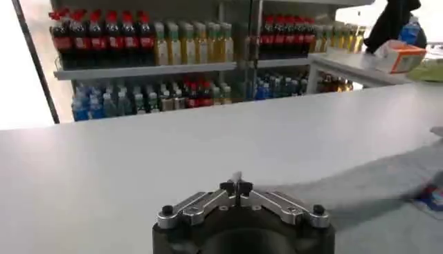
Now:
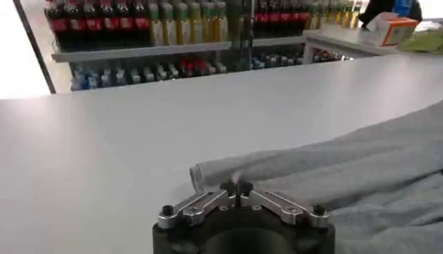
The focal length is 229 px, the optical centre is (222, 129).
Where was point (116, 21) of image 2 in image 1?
[121, 40]
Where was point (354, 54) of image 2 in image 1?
[361, 79]
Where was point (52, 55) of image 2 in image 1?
[55, 73]
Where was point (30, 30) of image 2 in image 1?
[32, 45]
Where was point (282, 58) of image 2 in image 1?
[286, 79]
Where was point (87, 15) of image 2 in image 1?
[92, 34]
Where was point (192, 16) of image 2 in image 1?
[197, 37]
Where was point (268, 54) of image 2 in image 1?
[273, 74]
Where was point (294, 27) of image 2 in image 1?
[299, 50]
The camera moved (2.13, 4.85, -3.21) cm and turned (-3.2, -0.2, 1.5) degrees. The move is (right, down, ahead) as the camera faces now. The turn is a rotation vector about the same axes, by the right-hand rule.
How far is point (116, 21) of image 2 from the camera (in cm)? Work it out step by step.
Match in image 1: (121, 40)
Lens distortion: small
Without the rotation = (121, 40) rotated by (3.2, 0.2, -1.5) degrees = (117, 28)
Shift in y = 28 − 21 = 7 px, too small to triangulate
Depth by eye ≈ 108.3 cm
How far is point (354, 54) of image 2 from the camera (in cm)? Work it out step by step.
Match in image 1: (361, 79)
Lens distortion: small
Without the rotation = (361, 79) rotated by (3.2, 0.2, -1.5) degrees = (363, 62)
Shift in x = 363 − 354 = 9 px, too small to triangulate
Depth by eye ≈ 102.8 cm
